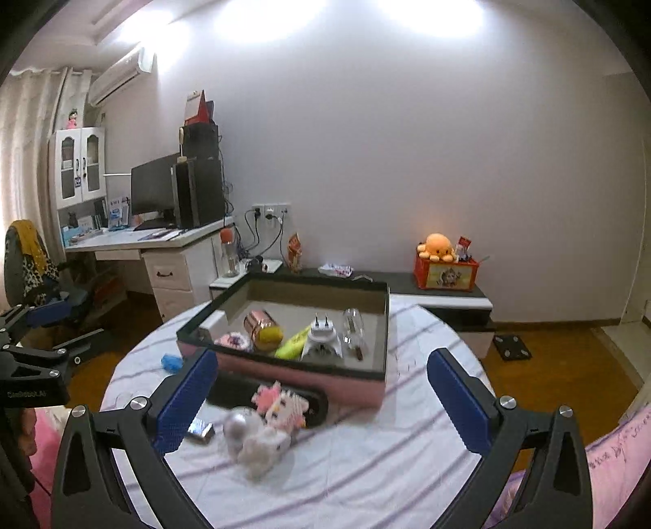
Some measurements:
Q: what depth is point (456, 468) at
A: about 16.4 cm
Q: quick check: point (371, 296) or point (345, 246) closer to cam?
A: point (371, 296)
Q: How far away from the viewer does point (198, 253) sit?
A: about 113.2 cm
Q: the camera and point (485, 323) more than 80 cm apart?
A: yes
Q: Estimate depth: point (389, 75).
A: about 99.7 cm
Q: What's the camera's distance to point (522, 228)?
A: about 117.3 cm
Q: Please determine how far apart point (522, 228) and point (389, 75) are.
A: about 120.4 cm
